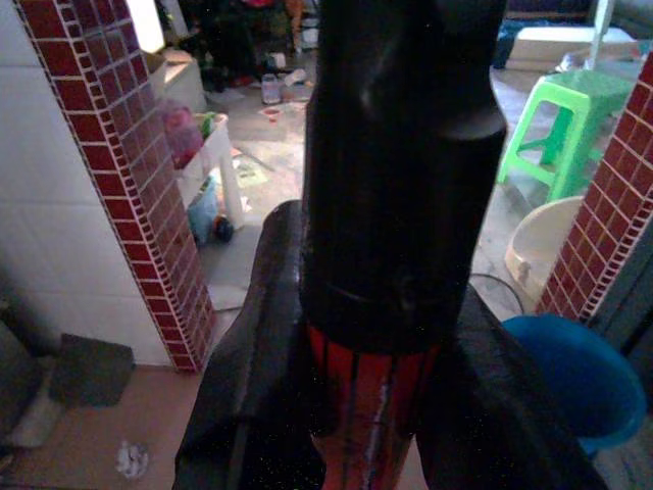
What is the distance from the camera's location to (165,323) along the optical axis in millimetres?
876

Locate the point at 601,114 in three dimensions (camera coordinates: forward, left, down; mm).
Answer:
(1265, -827, -400)

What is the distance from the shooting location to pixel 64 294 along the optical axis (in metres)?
0.873

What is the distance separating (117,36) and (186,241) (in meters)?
0.407

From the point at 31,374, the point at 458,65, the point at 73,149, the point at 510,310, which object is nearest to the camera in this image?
the point at 458,65

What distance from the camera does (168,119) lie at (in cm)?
95.5

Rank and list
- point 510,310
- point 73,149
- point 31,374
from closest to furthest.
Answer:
point 73,149
point 31,374
point 510,310

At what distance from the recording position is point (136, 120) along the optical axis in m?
0.681

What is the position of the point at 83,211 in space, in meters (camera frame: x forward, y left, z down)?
(0.723, 0.434, -0.059)

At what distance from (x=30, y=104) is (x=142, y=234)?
0.248 metres

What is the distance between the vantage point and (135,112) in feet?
2.223

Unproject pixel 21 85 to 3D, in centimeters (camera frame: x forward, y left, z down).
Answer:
(58.6, 43.9, -22.8)

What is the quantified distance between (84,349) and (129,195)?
476 mm

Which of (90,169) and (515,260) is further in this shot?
(515,260)

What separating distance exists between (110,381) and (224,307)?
1.046 feet

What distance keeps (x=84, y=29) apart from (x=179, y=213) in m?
0.379

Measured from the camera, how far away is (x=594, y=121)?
126.8 cm

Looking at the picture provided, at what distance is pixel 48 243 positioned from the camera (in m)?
0.788

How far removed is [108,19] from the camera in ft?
1.975

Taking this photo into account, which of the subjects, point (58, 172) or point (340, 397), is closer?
point (340, 397)

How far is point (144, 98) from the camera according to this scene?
708 mm

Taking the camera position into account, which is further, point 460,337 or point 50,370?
point 50,370

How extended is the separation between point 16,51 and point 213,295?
0.734 metres
